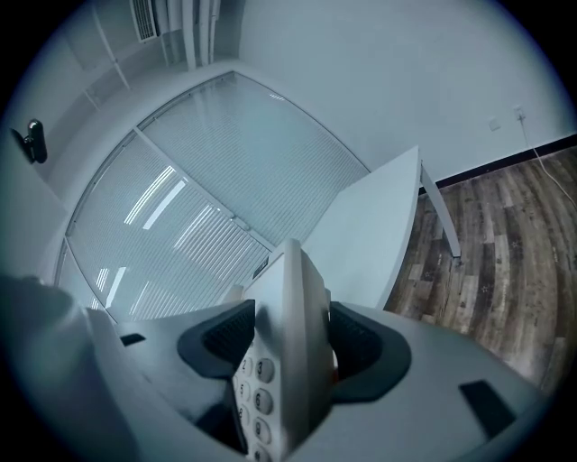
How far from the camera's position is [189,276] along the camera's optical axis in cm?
62.9

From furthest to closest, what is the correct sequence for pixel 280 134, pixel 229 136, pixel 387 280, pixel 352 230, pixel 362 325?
1. pixel 280 134
2. pixel 229 136
3. pixel 352 230
4. pixel 387 280
5. pixel 362 325

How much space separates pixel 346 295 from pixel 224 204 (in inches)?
29.50

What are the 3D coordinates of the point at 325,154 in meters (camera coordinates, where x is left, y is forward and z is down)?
(-0.281, 0.992, -0.617)

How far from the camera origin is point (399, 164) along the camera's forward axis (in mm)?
447

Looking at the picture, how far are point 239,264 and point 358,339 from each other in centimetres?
74.1

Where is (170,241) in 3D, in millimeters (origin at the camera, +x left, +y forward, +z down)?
(663, 618, 54)

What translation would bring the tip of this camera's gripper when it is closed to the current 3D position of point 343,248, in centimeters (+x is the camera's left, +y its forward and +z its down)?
(-18.6, 32.7, 0.3)

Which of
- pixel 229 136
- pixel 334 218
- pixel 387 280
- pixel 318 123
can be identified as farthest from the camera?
pixel 318 123

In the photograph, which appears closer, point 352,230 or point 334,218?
point 352,230

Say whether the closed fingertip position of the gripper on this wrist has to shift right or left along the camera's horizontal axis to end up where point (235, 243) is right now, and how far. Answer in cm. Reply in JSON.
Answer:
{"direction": "left", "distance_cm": 29.5}

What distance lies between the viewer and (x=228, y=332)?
68 millimetres

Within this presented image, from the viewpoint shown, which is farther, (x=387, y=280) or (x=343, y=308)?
(x=387, y=280)

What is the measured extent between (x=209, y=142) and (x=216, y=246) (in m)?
0.705

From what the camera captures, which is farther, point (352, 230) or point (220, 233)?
point (220, 233)

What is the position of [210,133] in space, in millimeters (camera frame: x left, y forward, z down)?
(556, 754, -691)

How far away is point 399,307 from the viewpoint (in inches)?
28.42

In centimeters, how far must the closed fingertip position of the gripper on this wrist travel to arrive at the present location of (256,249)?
68.0

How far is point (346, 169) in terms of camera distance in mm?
1038

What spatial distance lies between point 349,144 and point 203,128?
3.873 ft

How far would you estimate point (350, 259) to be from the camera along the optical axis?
36.6 cm

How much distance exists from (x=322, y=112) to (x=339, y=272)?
1260 millimetres

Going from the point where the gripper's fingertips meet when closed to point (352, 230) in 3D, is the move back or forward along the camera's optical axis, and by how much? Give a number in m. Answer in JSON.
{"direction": "forward", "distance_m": 0.364}

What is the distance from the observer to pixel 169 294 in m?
0.575

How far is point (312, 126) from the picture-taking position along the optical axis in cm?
99.9

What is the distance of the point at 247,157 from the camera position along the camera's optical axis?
0.811 metres

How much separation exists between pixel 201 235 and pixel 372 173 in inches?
39.68
